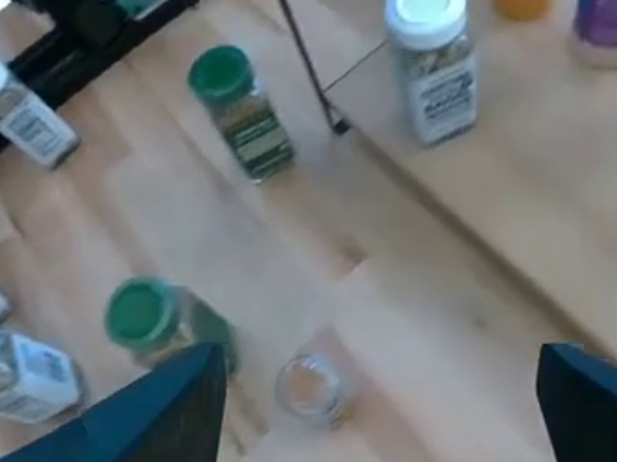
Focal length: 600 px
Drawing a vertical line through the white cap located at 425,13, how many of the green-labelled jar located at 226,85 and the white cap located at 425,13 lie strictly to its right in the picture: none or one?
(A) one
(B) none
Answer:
B
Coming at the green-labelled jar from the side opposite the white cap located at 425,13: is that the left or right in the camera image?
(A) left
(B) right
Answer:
A
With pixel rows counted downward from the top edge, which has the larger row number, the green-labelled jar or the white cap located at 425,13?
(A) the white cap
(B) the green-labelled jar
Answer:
B
